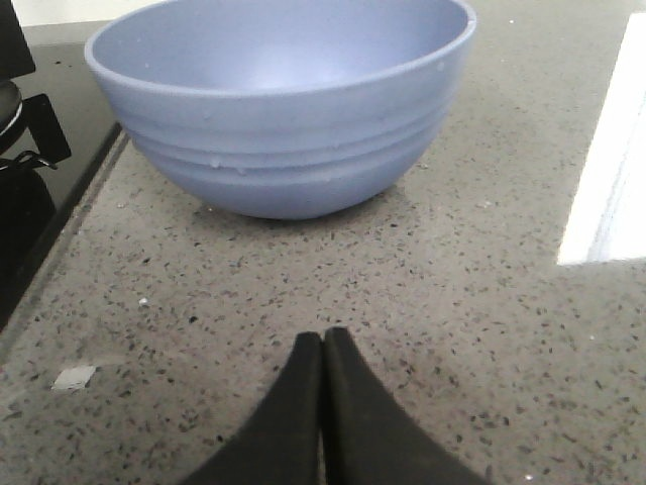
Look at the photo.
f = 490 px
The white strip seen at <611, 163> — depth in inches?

9.7 in

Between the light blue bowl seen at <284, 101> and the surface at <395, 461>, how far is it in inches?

4.1 in

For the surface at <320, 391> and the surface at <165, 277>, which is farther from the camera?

the surface at <165, 277>

